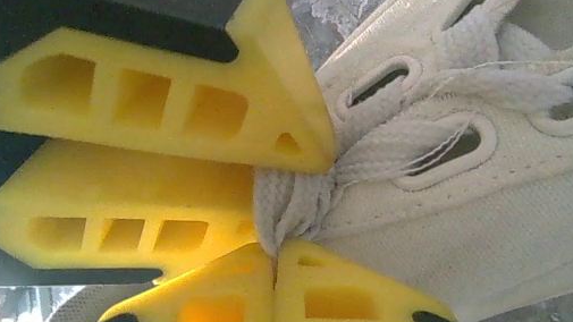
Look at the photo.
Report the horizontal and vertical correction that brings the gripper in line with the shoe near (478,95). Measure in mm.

43 millimetres right, 33 millimetres up

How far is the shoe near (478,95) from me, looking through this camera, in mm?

92 millimetres

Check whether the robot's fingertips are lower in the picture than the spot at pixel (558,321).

no

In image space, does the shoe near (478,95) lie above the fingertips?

yes

